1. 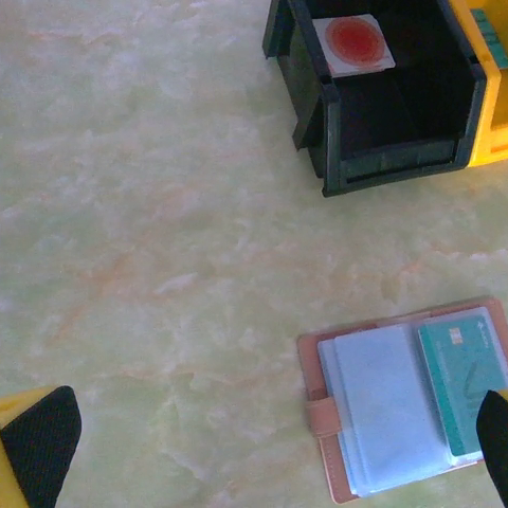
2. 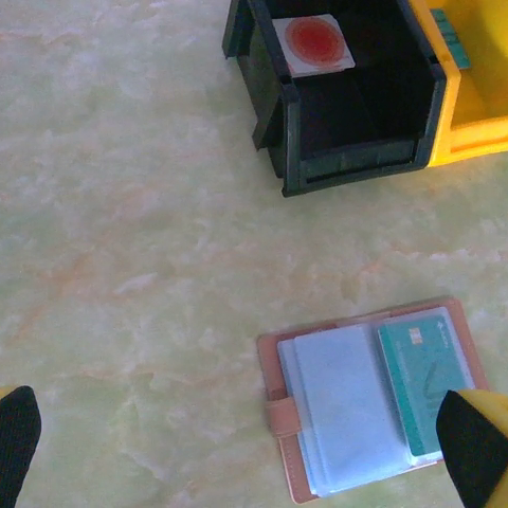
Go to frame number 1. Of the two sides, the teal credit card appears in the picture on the right.
